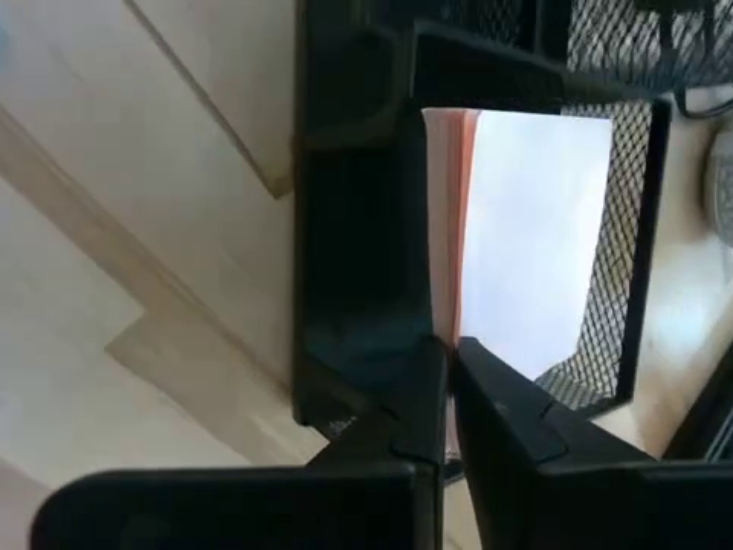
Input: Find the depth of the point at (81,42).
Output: 11.4 centimeters.
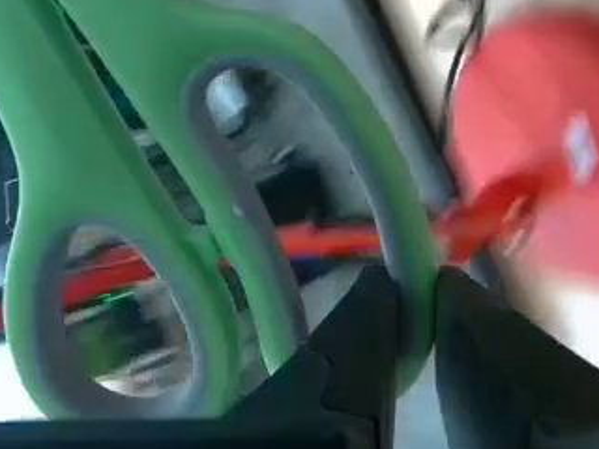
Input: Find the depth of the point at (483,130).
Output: 33.1 centimeters.
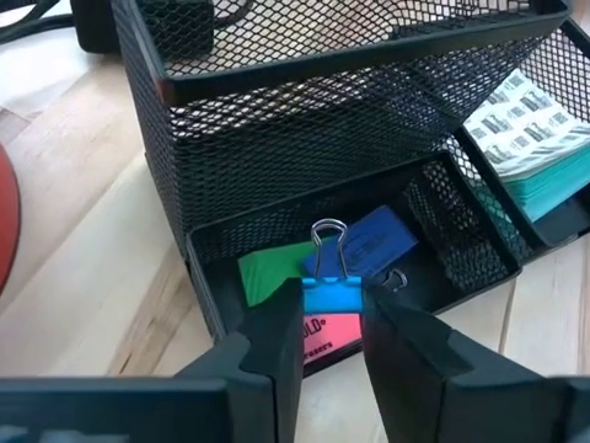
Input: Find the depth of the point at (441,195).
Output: 16.0 centimeters.
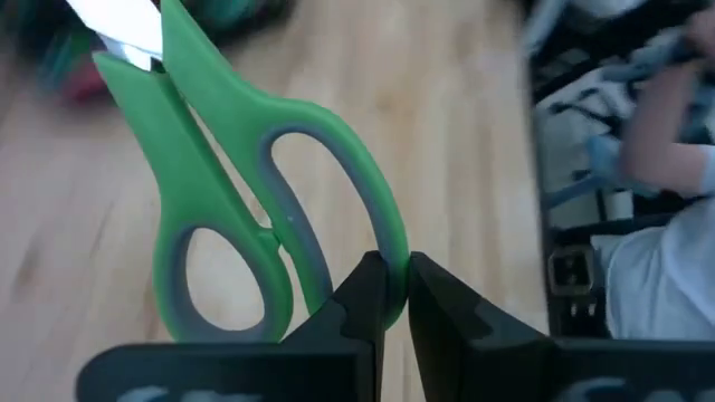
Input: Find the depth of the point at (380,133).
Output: 34.8 centimeters.
